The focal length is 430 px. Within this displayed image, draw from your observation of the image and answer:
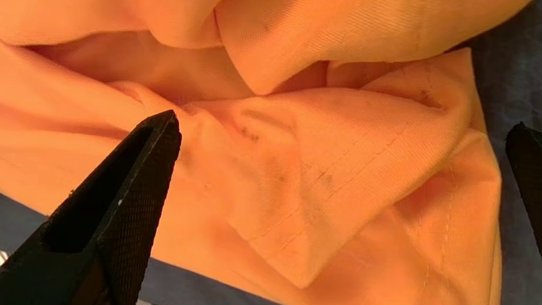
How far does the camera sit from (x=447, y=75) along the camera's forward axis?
117 mm

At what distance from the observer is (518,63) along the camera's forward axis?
125mm

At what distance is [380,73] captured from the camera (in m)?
0.129

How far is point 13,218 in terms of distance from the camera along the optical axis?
0.280 meters
